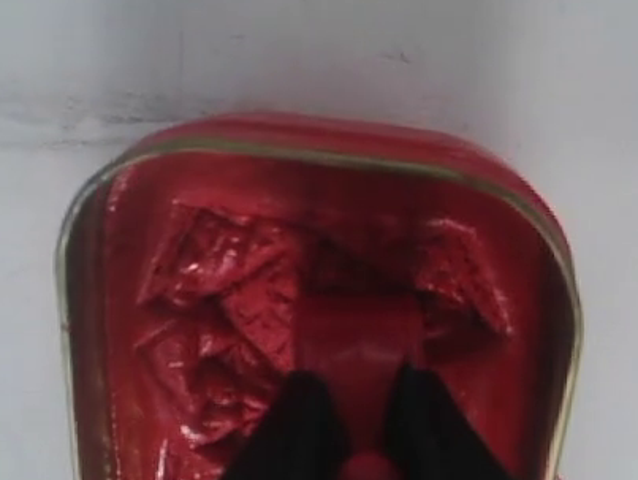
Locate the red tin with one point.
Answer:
(84, 350)

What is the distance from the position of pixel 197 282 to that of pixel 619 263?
9.2cm

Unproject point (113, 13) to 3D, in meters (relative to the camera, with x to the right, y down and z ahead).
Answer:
(-0.042, -0.046, 0.159)

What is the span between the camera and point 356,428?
4.24 inches

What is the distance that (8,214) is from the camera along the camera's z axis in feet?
0.548

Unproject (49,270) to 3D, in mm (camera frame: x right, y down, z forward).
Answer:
(-57, 6, 170)

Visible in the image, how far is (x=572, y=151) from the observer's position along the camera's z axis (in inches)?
6.42

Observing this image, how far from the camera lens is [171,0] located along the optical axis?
0.159m

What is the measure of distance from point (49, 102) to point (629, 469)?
0.150 metres

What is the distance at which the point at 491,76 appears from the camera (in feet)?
0.526

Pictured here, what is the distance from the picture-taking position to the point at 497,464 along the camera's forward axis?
0.089m

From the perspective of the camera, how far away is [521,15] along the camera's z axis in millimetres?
158

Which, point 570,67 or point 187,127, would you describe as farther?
point 570,67

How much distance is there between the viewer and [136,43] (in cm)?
16.0

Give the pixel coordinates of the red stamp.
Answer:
(355, 336)

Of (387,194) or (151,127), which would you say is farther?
(151,127)

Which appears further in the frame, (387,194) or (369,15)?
(369,15)
